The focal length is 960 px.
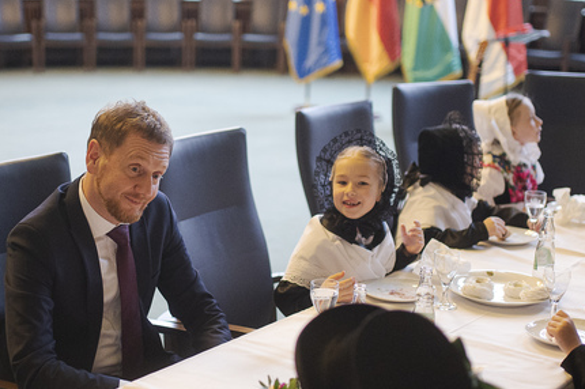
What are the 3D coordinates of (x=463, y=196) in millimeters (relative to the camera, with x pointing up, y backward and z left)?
(-9, -4003, -703)

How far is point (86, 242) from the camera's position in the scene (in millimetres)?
2633

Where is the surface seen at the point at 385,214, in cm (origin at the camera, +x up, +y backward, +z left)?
(-7, -327, -31)

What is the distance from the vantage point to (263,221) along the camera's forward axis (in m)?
6.37

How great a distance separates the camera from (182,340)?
3.01 meters

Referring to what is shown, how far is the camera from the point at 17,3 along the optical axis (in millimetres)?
12309

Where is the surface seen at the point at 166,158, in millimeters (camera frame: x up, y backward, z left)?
(101, -2664, 353)

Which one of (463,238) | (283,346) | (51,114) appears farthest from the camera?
(51,114)

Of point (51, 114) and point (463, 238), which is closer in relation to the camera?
point (463, 238)

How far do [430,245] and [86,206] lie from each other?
1.16m

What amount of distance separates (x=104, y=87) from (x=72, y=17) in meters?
1.76

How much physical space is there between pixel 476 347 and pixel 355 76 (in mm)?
10868

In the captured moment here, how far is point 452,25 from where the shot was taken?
856 centimetres

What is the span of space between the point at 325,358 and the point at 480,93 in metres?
6.75

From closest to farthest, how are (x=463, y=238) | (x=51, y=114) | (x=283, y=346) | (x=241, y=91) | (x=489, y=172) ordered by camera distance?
(x=283, y=346), (x=463, y=238), (x=489, y=172), (x=51, y=114), (x=241, y=91)

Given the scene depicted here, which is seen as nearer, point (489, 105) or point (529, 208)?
point (529, 208)

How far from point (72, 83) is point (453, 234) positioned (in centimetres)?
887

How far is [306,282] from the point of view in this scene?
3108 mm

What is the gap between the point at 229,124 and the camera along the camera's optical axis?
9.58 metres

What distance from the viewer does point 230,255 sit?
3.45 meters

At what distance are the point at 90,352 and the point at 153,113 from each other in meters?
0.71

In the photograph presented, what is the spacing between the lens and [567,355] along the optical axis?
2459 millimetres

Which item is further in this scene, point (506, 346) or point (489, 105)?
point (489, 105)
